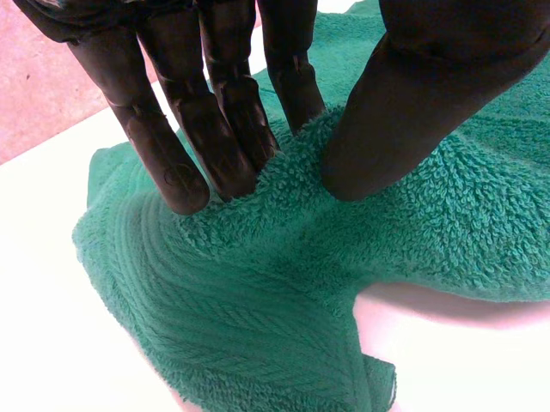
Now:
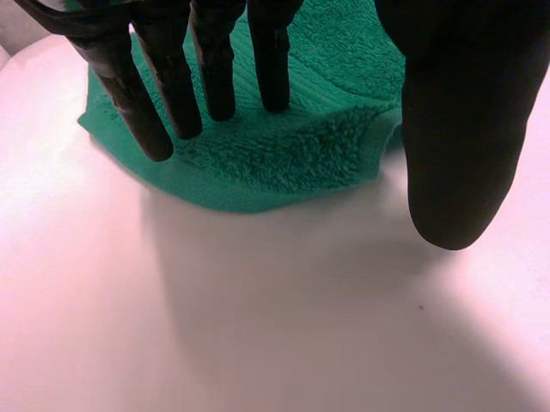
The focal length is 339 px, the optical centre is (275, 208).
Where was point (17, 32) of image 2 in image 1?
out of view
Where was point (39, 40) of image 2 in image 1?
out of view
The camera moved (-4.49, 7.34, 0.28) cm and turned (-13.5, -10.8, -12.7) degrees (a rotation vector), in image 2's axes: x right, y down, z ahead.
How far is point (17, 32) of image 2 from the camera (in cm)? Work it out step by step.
Same point in image 1: out of view, so can't triangulate
Depth by eye: about 59.5 cm
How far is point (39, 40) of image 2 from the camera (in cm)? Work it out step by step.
Same point in image 1: out of view, so can't triangulate
Depth by eye: about 59.5 cm
